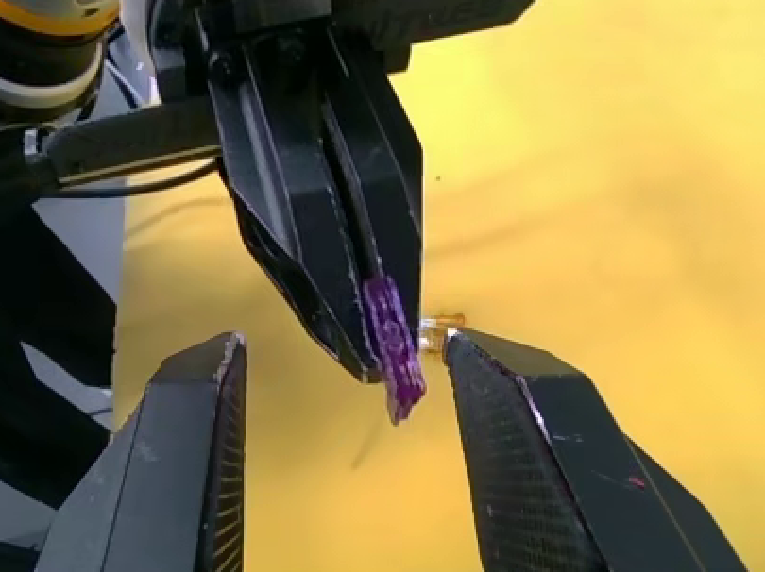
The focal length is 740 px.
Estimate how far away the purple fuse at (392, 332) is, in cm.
10.9
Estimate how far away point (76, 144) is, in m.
0.16
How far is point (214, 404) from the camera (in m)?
0.07
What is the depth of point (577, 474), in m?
0.07
